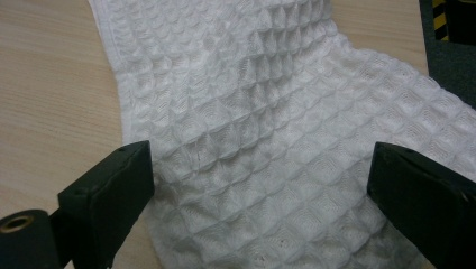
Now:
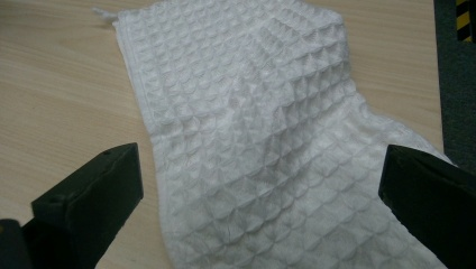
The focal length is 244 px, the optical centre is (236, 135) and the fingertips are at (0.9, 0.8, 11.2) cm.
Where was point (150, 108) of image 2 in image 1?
[117, 47]
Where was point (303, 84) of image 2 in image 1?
[281, 14]
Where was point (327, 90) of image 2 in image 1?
[307, 26]
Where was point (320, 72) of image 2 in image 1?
[299, 4]
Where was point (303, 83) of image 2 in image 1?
[281, 13]
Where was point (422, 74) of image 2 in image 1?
[405, 20]
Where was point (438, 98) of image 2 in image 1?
[422, 41]
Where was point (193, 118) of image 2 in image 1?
[164, 57]
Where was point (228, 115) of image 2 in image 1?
[203, 56]
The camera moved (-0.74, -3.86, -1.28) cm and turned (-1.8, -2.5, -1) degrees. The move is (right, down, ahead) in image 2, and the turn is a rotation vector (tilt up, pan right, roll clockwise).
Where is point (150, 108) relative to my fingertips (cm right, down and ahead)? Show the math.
Same point in image 1: (117, 47)
Lens distortion: small
Corrected for the turn = (117, 47) rotated by (1.8, 2.5, 1) degrees = (130, 38)
Disparity in y = 38 − 108 = -70 px
Pixels from centre = 38 − 135 = -97 px
Depth = (focal length × move down − pixels from centre × move ahead) / disparity = (244 × (-3.86) − (-97) × (-1.28)) / (-70) = (-941.84 − 124.16) / (-70) = -1066 / (-70) = 15.2 cm
Right of the camera = (x − centre x) × depth / focal length = (150 − 236) × 15.2 / 244 = -5.4 cm
Down from the camera = (y − centre y) × depth / focal length = (108 − 135) × 15.2 / 244 = -1.7 cm
From the fingertips = (right, down, depth) − fingertips = (-5.4, -1.7, 15.2) − (0.9, 0.8, 11.2) = (-6.3, -2.5, 4.0) cm
Would closing now pinch that exact spot? no
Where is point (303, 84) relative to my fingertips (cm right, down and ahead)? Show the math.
Same point in image 1: (281, 14)
Lens distortion: small
Corrected for the turn = (281, 14) rotated by (1.8, 2.5, 1) degrees = (295, 4)
Disparity in y = 4 − 84 = -80 px
Pixels from centre = 4 − 135 = -131 px
Depth = (focal length × move down − pixels from centre × move ahead) / disparity = (244 × (-3.86) − (-131) × (-1.28)) / (-80) = (-941.84 − 167.68) / (-80) = -1109.52 / (-80) = 13.9 cm
Right of the camera = (x − centre x) × depth / focal length = (303 − 236) × 13.9 / 244 = 3.8 cm
Down from the camera = (y − centre y) × depth / focal length = (84 − 135) × 13.9 / 244 = -2.9 cm
From the fingertips = (right, down, depth) − fingertips = (3.8, -2.9, 13.9) − (0.9, 0.8, 11.2) = (2.9, -3.7, 2.7) cm
Would closing now pinch that exact spot? no
